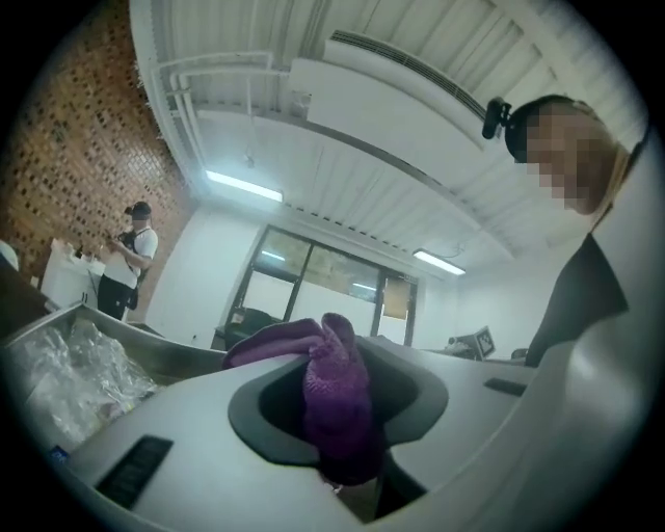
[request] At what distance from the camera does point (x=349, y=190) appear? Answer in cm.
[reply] 202.1 centimetres.
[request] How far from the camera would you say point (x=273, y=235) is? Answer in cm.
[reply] 286.3 centimetres.
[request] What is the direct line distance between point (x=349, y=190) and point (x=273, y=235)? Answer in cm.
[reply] 166.6 centimetres.
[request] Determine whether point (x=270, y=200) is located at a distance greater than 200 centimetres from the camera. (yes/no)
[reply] Yes.
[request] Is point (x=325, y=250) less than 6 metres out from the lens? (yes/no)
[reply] Yes.
